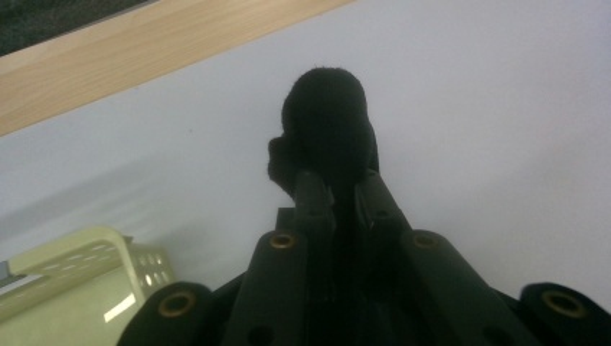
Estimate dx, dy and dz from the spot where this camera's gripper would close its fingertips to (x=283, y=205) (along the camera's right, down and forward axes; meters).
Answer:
(-0.030, 0.022, 0.172)

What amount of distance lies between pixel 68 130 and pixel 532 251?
1.463ft

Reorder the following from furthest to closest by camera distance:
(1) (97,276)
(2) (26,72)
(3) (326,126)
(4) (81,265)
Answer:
(2) (26,72), (1) (97,276), (4) (81,265), (3) (326,126)

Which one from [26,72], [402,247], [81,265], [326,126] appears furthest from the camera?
[26,72]

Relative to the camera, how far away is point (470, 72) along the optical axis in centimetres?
32.5

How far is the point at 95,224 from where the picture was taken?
27.4 centimetres

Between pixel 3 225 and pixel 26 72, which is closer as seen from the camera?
pixel 3 225

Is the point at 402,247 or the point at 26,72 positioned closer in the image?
the point at 402,247

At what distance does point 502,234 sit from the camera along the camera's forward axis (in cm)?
29.0

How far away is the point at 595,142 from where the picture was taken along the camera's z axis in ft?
1.037

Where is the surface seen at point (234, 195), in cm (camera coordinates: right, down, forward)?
(-6.5, 2.0, 28.6)

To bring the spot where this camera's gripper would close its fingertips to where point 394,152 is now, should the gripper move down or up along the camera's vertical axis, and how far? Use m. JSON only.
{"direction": "up", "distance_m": 0.028}

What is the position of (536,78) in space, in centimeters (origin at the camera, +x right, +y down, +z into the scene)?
(24.5, -10.0, 32.9)

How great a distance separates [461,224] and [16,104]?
17.84 inches

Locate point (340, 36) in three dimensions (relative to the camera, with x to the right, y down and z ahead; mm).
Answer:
(36, -142, 325)

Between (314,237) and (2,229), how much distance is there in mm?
328

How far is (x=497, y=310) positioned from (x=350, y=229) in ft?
0.169

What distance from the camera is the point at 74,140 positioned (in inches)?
11.33

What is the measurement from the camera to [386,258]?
0.266ft

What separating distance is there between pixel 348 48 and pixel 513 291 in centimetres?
27.9

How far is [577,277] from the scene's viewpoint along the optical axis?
0.284 meters

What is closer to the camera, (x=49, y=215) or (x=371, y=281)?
(x=371, y=281)

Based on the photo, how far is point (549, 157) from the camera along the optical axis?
30.9 cm

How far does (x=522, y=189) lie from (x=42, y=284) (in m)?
0.409

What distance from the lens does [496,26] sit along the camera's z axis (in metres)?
0.339

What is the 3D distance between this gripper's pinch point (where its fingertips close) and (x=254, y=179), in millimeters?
185

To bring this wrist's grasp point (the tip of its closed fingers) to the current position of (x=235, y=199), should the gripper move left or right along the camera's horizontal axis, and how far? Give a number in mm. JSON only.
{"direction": "left", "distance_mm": 73}
